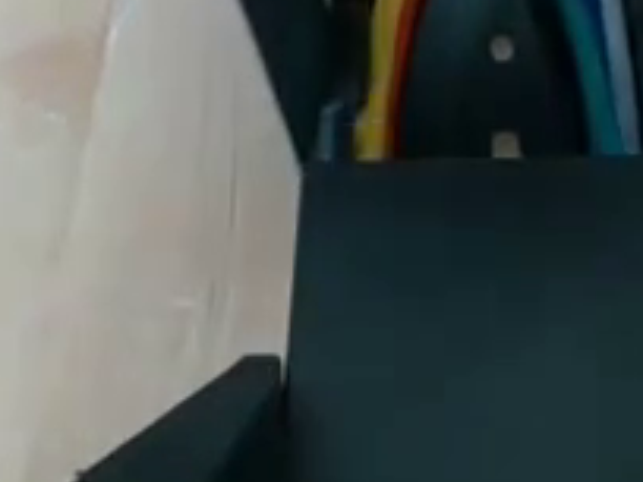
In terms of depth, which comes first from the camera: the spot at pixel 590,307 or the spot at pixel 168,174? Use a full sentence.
When the spot at pixel 590,307 and the spot at pixel 168,174 are compared by distance to the camera, the closer is the spot at pixel 590,307.
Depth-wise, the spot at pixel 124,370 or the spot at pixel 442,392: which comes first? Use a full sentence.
In the comparison between the spot at pixel 124,370 and the spot at pixel 442,392, the closer to the camera is the spot at pixel 442,392.
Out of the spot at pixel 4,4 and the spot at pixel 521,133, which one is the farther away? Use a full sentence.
Out of the spot at pixel 4,4 and the spot at pixel 521,133, the one further from the camera is the spot at pixel 4,4.
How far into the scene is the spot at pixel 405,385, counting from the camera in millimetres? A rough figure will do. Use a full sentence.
The spot at pixel 405,385 lies at roughly 102mm from the camera.
